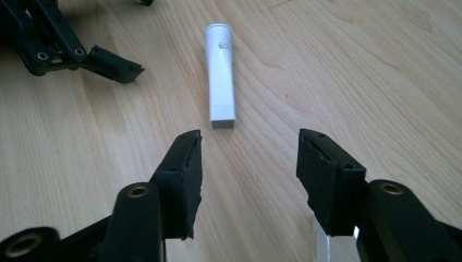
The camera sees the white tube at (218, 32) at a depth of 199mm.
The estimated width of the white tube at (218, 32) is 19mm.
